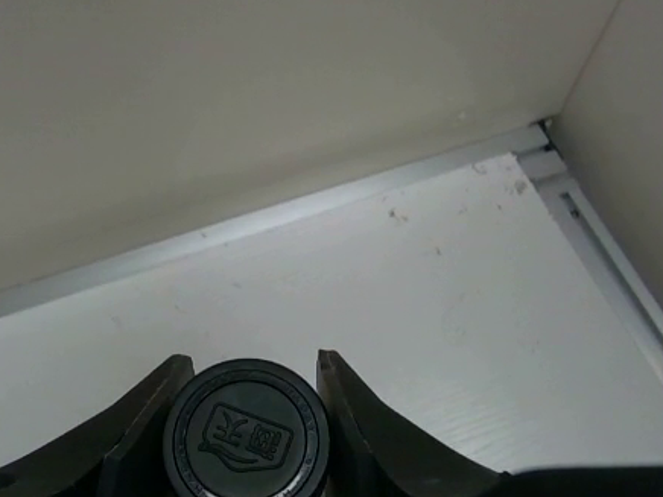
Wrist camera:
Query: Checking: how far is point (586, 117) from my camera right now, in centimetres? A rough figure will do. Tell me briefly.
Result: That's 50 cm.
Query: Tell me the distance from the camera to point (586, 453). I need it in centimetres. A rough figure will do. Tell me briefly.
Result: The camera is 38 cm from point (586, 453).
Query: When you look at this photo, can you tell me which of the two, point (625, 371) or point (122, 443), is positioned farther away from the camera that took it? Tell me briefly.
Result: Point (625, 371) sits farther back.
Query: Estimate the camera's range to point (114, 111). I need it in centimetres. A rough figure will do. Tell me briefly.
Result: That's 34 cm.
Query: Distance from camera to point (397, 424): does it exceed 19 cm? Write 1 for yes and 0 for no.
Result: 0
